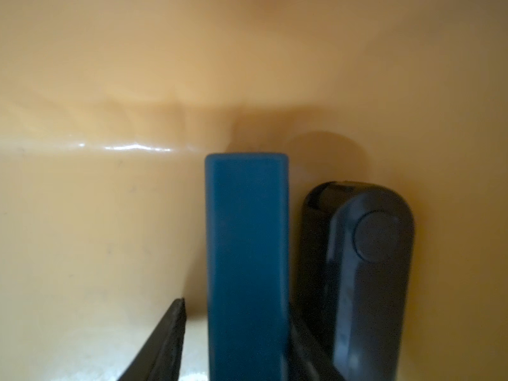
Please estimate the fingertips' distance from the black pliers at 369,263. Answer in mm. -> 58 mm.
